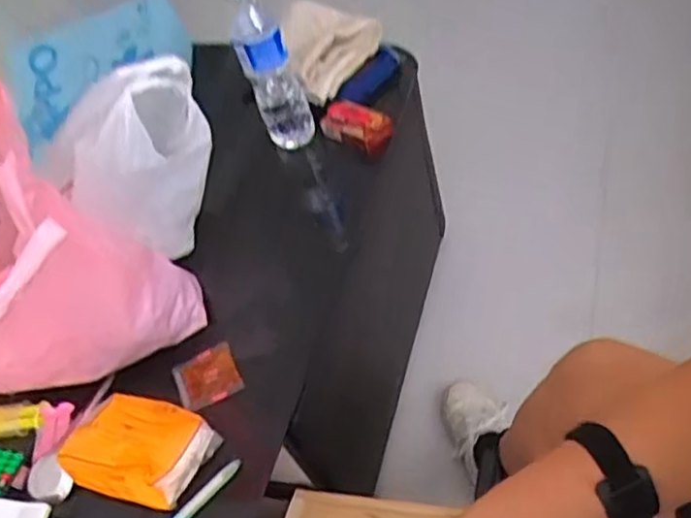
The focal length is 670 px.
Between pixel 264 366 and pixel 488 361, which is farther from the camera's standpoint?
pixel 488 361

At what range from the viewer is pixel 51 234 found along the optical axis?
1.824 feet

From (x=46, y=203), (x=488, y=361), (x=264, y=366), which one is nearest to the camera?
(x=46, y=203)

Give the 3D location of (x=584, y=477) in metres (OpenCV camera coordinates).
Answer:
(0.149, 0.136, 0.385)

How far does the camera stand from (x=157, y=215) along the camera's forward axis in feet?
2.67

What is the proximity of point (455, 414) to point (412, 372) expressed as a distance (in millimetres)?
215

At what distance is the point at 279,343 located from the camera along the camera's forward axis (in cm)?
99.5

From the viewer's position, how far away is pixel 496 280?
42.56 inches

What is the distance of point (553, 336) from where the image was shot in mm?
1100

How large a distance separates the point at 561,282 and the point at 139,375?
658mm

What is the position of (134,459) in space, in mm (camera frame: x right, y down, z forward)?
(-195, 195, 669)

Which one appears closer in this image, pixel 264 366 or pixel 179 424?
pixel 179 424

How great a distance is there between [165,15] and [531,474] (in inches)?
36.31

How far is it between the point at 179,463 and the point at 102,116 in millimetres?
347

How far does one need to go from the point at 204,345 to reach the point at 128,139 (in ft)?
0.76

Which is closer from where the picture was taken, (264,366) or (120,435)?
(120,435)

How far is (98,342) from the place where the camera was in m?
0.73

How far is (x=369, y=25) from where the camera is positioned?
0.99m

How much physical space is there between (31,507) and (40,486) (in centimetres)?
3.0

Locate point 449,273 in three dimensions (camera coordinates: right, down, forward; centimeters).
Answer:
(17.1, 2.6, 108.1)

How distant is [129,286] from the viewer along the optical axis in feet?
2.33

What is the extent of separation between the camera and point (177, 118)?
31.31 inches

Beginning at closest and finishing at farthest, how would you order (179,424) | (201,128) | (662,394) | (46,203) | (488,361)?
(662,394) < (46,203) < (179,424) < (201,128) < (488,361)
